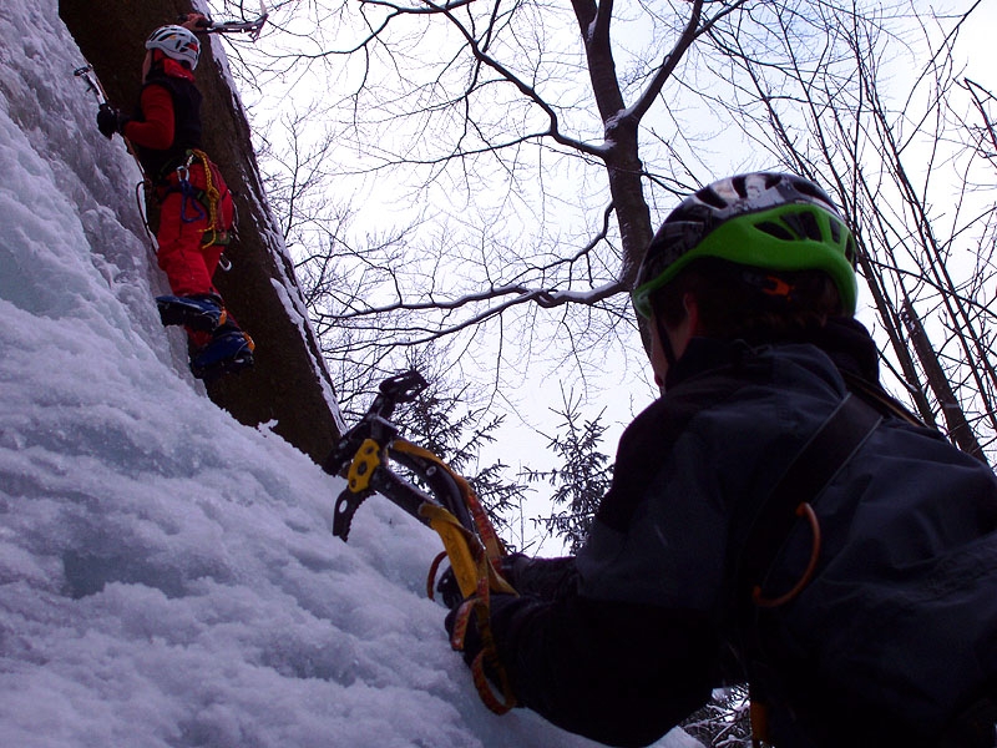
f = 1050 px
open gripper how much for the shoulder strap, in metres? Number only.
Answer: 0.04
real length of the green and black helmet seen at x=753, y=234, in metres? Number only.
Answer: 0.28
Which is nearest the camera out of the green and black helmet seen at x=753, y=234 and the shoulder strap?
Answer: shoulder strap
